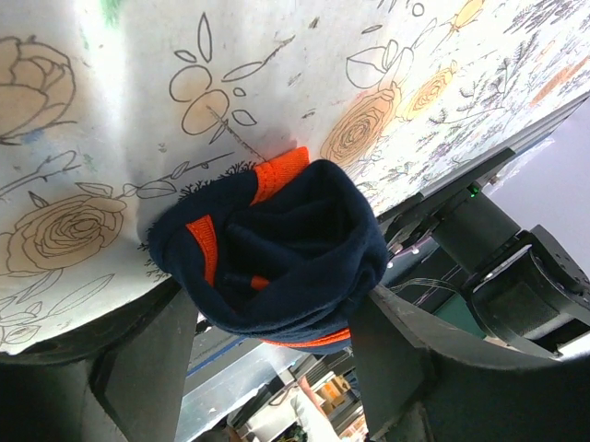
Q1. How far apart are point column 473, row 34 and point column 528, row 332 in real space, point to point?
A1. 270 millimeters.

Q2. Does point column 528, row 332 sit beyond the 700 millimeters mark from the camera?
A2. No.

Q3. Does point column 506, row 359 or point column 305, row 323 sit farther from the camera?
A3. Point column 305, row 323.

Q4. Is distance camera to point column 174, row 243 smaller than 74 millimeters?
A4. No.

